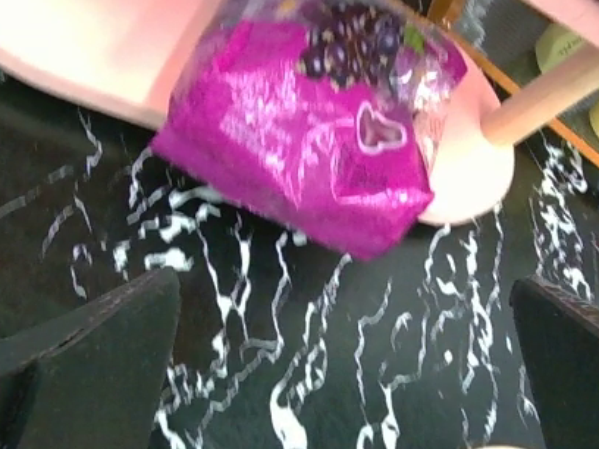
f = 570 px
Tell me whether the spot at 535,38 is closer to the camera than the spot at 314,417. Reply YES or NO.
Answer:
NO
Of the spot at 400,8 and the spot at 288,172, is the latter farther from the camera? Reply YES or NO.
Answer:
NO
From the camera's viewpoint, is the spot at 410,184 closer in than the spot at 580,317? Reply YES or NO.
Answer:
NO
